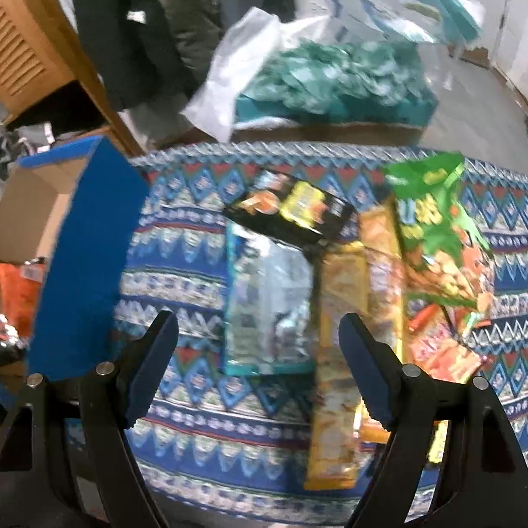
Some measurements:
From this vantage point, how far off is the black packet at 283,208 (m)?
0.230
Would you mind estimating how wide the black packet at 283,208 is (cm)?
9.4
